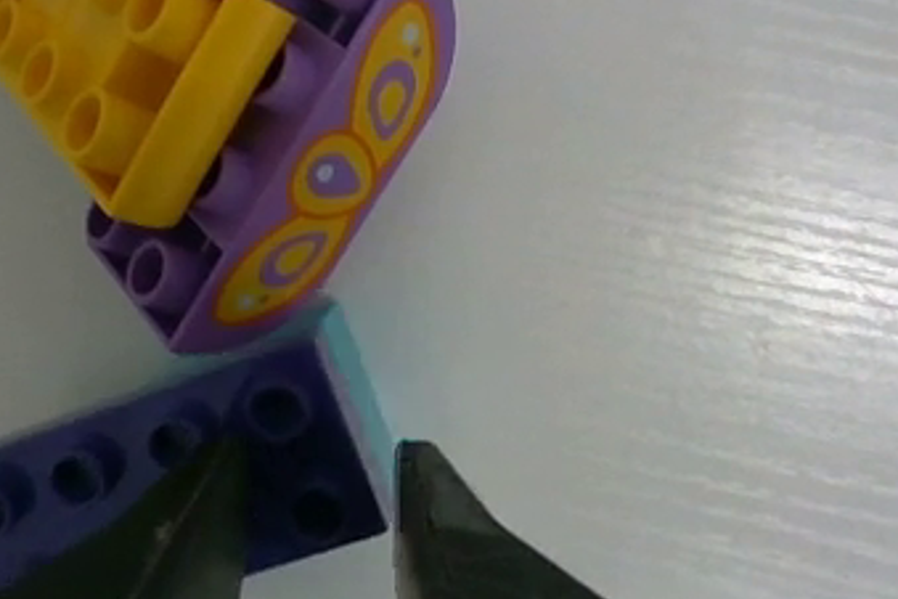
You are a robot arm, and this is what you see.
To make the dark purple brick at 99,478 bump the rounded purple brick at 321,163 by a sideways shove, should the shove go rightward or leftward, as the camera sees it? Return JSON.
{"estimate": "rightward"}

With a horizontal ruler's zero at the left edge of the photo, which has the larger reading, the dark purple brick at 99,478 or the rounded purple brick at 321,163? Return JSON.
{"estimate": "the rounded purple brick"}

